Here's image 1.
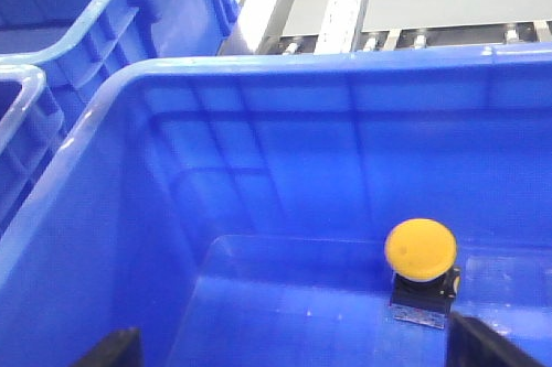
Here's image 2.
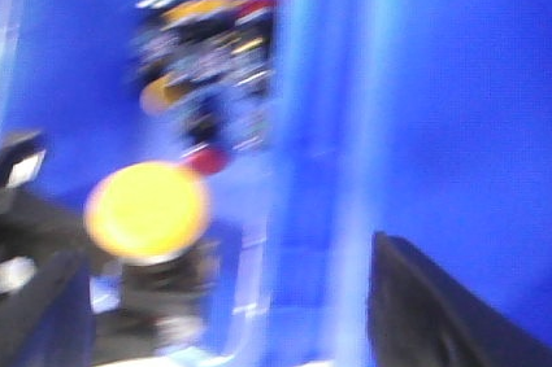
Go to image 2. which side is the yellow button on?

left

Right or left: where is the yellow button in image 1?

right

